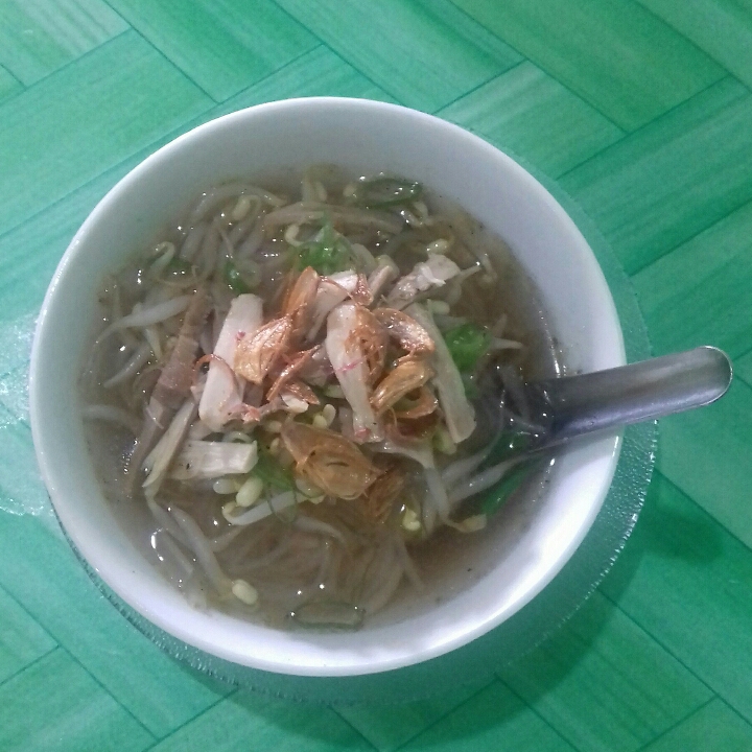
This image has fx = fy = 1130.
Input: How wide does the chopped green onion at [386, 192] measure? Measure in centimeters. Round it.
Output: 1 cm
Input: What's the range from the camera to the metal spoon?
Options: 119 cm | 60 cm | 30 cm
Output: 30 cm
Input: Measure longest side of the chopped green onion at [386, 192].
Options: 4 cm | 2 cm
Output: 2 cm
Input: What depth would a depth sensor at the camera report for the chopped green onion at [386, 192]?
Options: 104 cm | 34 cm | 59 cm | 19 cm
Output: 34 cm
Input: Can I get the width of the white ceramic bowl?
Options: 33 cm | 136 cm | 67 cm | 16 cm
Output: 16 cm
